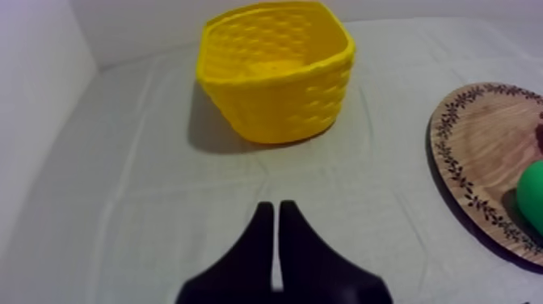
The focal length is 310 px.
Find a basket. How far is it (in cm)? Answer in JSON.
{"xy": [279, 76], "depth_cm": 32.1}
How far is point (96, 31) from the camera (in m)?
0.640
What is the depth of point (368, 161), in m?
0.370
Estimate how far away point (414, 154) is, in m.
0.364
